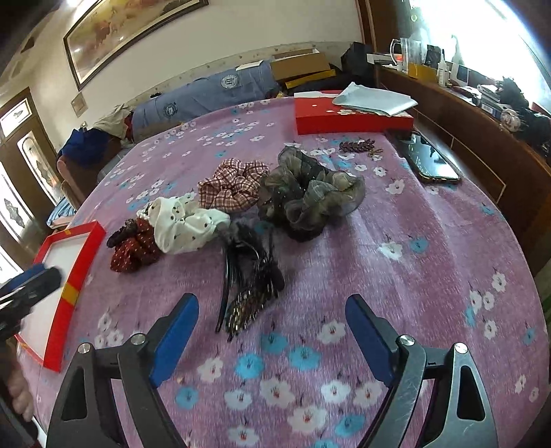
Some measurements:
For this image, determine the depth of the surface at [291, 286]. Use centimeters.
The surface at [291, 286] sits about 17.0 cm away.
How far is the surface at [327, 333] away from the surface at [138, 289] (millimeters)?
~199 mm
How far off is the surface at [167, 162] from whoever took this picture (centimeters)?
It's 40.4 cm away.
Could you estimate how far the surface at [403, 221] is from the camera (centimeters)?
About 18.9 cm from the camera.
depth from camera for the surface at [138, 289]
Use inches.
Looks like 7.8 in.
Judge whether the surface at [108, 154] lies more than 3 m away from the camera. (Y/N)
N
